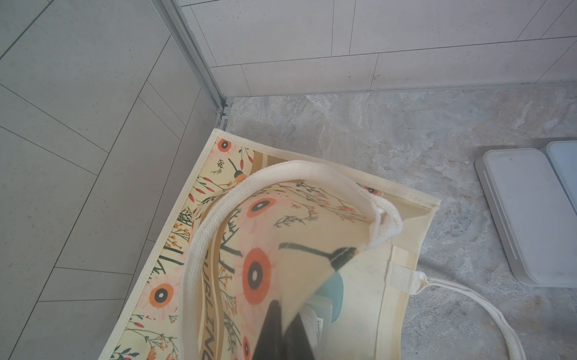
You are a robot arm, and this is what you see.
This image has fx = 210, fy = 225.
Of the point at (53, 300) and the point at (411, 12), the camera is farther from the point at (411, 12).
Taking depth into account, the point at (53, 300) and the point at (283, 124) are 18 inches apart.
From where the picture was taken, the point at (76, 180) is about 11 inches away.
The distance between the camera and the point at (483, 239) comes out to 13 inches.
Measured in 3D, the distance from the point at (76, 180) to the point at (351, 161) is 17 inches.
